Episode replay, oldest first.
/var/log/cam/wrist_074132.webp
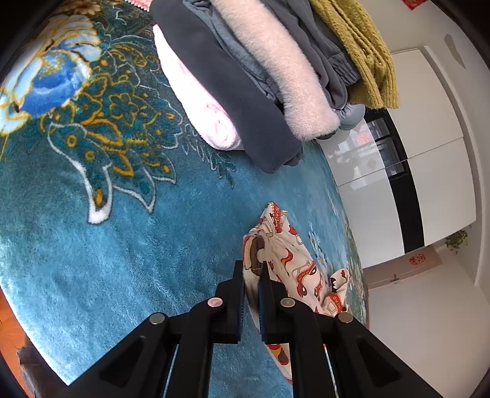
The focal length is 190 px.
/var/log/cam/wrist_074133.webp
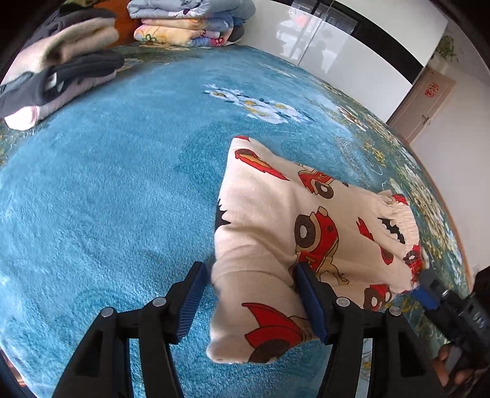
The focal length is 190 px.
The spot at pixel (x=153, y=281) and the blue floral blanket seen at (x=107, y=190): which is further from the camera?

blue floral blanket seen at (x=107, y=190)

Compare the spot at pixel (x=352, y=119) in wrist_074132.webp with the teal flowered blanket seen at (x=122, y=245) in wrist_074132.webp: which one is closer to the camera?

teal flowered blanket seen at (x=122, y=245) in wrist_074132.webp

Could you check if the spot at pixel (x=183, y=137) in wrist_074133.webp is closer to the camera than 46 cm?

yes

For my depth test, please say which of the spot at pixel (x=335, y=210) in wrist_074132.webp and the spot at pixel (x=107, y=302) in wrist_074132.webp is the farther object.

spot at pixel (x=335, y=210) in wrist_074132.webp

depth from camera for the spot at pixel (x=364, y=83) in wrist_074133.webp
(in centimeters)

114.2

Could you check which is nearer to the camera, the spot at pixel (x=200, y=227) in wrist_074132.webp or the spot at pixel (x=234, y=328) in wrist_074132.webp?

spot at pixel (x=234, y=328) in wrist_074132.webp

